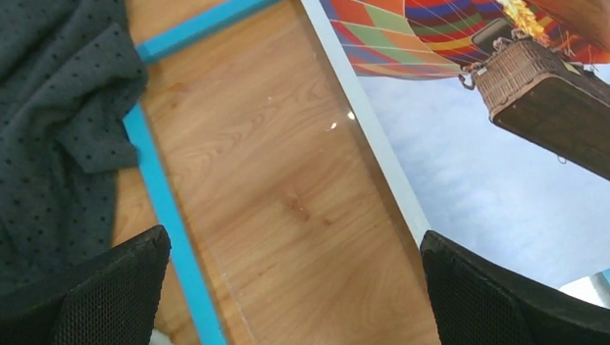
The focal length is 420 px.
Question: Which has more distance from the camera: the spot at (325, 240) or the spot at (83, 10)?
Answer: spot at (83, 10)

Question: Which has more distance from the camera: the spot at (246, 142) or the spot at (150, 277)?
Answer: spot at (246, 142)

Question: Say the depth of the spot at (298, 103). Measure in centimeters.
Answer: 42.5

Question: What's the depth to the spot at (353, 276) in centimeters?
Answer: 37.2

Question: Let me know the depth of the spot at (191, 314). Measure in centimeters.
Answer: 37.8

Question: Distance from the spot at (150, 277) to the spot at (246, 142) in centimeters?
Answer: 29.8

Question: How far do you reckon the spot at (353, 276) is from the spot at (83, 10) in centimeters?
Answer: 39.2

